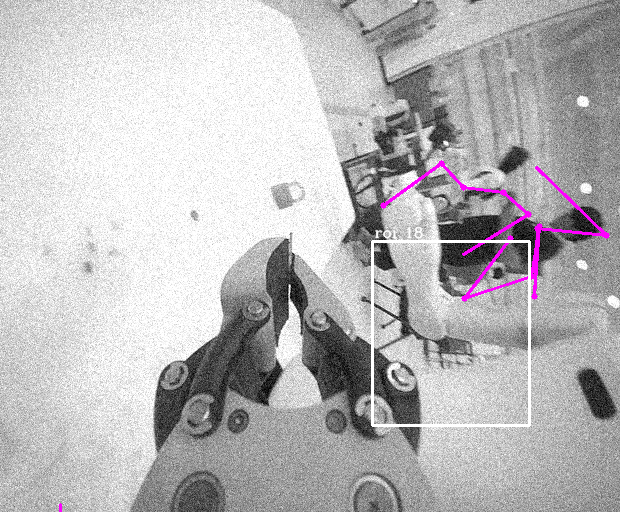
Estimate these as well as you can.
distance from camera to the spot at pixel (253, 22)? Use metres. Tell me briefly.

0.438 meters from the camera.

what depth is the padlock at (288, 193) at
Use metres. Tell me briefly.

Close to 0.421 meters.

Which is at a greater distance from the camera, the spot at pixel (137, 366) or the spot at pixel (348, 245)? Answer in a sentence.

I'd go with the spot at pixel (348, 245).

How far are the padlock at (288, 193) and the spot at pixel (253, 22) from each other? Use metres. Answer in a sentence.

They're about 0.366 meters apart.

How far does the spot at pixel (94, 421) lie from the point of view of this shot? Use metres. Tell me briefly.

0.187 meters or so.

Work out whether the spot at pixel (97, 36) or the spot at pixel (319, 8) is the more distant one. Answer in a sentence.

The spot at pixel (319, 8) is the farther one.

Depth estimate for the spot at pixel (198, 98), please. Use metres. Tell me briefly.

About 0.317 meters.

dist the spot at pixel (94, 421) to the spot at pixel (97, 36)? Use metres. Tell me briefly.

Best guess: 0.379 meters.

